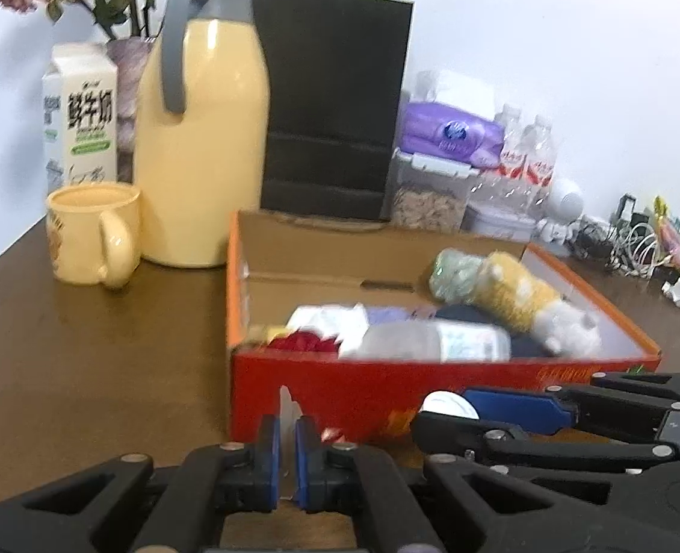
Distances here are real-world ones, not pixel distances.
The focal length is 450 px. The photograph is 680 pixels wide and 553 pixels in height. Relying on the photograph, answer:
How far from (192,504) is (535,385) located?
241mm

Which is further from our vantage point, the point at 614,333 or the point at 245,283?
the point at 245,283

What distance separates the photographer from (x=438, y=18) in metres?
0.605

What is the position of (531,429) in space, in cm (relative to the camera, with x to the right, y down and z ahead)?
(8.6, 6.5, 17.7)

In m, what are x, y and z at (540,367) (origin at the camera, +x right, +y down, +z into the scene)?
(0.122, 0.052, 0.249)

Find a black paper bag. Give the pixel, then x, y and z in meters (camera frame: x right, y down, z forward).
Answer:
(331,106), at (-0.006, -0.214, 0.539)

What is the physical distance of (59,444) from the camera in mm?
208

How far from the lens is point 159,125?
1.237 feet

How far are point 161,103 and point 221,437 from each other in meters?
0.297

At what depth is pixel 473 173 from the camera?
0.563 metres

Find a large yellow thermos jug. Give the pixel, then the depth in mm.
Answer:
[202,154], 396 mm

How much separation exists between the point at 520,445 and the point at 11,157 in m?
0.768

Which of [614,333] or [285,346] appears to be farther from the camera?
[614,333]

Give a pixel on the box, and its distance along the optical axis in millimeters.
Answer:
[352, 389], 226 millimeters

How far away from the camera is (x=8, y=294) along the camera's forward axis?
13.11 inches

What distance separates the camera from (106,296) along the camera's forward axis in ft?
1.187

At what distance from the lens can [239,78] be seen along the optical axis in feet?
1.276

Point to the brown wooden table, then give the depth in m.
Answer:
[21,359], 0.263 m

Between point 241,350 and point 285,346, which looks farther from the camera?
point 285,346

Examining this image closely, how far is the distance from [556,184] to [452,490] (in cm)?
76.0

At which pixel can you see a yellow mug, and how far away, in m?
(94, 232), 0.353 m

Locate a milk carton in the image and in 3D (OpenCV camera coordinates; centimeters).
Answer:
(79,118), at (-28.3, -18.4, 41.8)

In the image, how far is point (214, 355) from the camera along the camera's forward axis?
314 mm
